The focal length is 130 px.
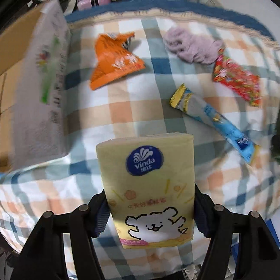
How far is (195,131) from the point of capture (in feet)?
0.617

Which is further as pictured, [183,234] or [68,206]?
[68,206]

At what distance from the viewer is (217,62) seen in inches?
7.42

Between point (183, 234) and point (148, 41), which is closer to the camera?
point (183, 234)

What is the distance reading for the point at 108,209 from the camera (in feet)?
0.293

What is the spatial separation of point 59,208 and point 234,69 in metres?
0.410

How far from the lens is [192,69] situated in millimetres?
189

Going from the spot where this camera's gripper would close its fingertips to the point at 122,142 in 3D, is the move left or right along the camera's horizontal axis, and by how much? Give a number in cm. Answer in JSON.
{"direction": "left", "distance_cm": 2.1}

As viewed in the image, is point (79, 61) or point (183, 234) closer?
point (183, 234)

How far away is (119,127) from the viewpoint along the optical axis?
18.1cm

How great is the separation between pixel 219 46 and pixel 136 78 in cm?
20.2

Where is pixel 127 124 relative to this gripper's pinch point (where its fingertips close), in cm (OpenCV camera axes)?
(-2.7, -6.2, 5.4)

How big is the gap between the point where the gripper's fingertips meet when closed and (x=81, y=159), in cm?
10.8

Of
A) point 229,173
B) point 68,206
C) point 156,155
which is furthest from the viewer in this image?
point 229,173

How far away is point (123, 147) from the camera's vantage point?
0.270ft

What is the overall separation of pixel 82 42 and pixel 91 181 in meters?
0.249

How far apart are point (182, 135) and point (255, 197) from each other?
0.316 m

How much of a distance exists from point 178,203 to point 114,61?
202 millimetres

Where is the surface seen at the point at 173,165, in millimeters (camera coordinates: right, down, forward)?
(21, 16, 81)

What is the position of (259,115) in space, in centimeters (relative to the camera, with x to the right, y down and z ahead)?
(25.4, -5.7, 19.3)

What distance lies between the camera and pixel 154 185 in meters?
0.082

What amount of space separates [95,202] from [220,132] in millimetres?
204

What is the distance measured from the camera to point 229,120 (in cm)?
18.2

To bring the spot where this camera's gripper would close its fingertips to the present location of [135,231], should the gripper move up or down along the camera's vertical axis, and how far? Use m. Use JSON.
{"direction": "down", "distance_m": 0.030}

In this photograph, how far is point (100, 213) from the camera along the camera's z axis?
0.246ft

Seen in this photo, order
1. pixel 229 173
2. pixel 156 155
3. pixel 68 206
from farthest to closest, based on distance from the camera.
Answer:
pixel 229 173, pixel 68 206, pixel 156 155

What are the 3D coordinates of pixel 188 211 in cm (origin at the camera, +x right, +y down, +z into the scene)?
(3.5, 5.2, 8.2)
